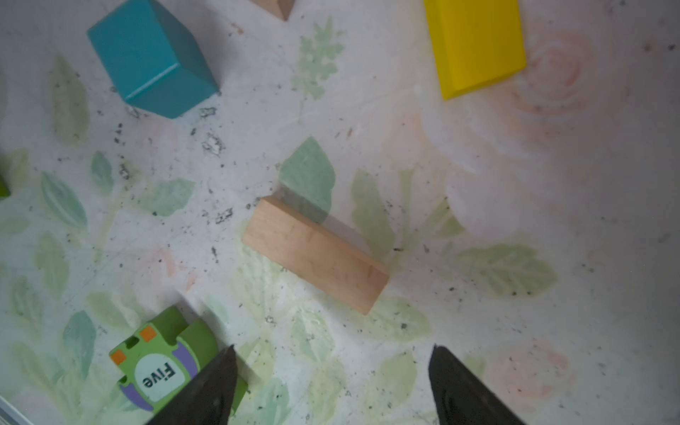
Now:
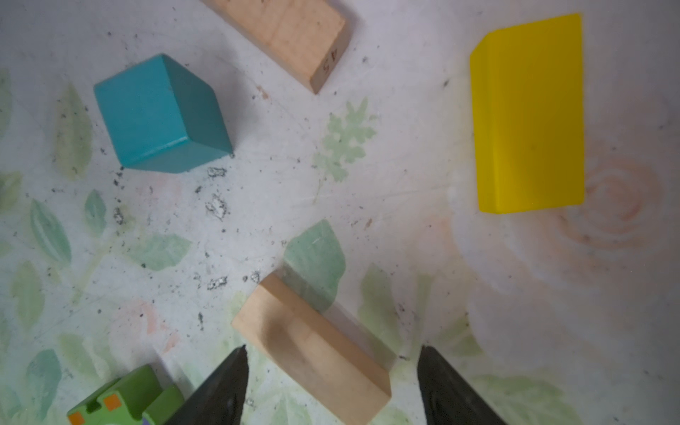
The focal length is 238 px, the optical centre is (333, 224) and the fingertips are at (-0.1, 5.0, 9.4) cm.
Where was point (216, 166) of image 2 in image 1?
[206, 106]
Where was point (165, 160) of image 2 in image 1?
[161, 98]
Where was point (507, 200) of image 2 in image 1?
[462, 79]
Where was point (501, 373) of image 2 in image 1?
[483, 244]
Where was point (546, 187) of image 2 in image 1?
[494, 58]
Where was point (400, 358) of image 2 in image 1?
[394, 250]
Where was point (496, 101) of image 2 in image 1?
out of view
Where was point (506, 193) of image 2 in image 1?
[461, 71]
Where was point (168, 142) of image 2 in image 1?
[162, 71]
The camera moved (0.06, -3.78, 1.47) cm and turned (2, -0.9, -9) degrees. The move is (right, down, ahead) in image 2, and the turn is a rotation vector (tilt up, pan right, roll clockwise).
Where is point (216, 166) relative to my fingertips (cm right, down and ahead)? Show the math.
Same point in image 1: (206, 106)
Lens distortion: small
Corrected for the turn = (206, 106) rotated by (-2, 0.9, 9) degrees = (232, 99)
Disparity in y = 99 - 166 = -67 px
Pixels from centre = 99 - 224 = -125 px
Depth = (focal length * move down - pixels from centre * move ahead) / disparity = (238 * (-3.78) - (-125) * 1.47) / (-67) = (-899.64 - (-183.75)) / (-67) = -715.89 / (-67) = 10.7 cm
Right of the camera = (x - centre x) * depth / focal length = (216 - 333) * 10.7 / 238 = -5.3 cm
Down from the camera = (y - centre y) * depth / focal length = (166 - 224) * 10.7 / 238 = -2.6 cm
Offset = (right, down, depth) - fingertips = (-5.3, -2.6, 10.7) - (-0.1, 5.0, 9.4) = (-5.2, -7.6, 1.3) cm
Is that point where the fingertips would close? no
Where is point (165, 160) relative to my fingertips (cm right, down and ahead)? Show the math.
Same point in image 1: (161, 98)
Lens distortion: small
Corrected for the turn = (161, 98) rotated by (-2, 0.9, 9) degrees = (190, 86)
Disparity in y = 86 - 160 = -74 px
Pixels from centre = 86 - 224 = -138 px
Depth = (focal length * move down - pixels from centre * move ahead) / disparity = (238 * (-3.78) - (-138) * 1.47) / (-74) = (-899.64 - (-202.86)) / (-74) = -696.78 / (-74) = 9.4 cm
Right of the camera = (x - centre x) * depth / focal length = (165 - 333) * 9.4 / 238 = -6.6 cm
Down from the camera = (y - centre y) * depth / focal length = (160 - 224) * 9.4 / 238 = -2.5 cm
Offset = (right, down, depth) - fingertips = (-6.6, -2.5, 9.4) - (-0.1, 5.0, 9.4) = (-6.5, -7.5, 0.0) cm
Is that point where the fingertips would close? no
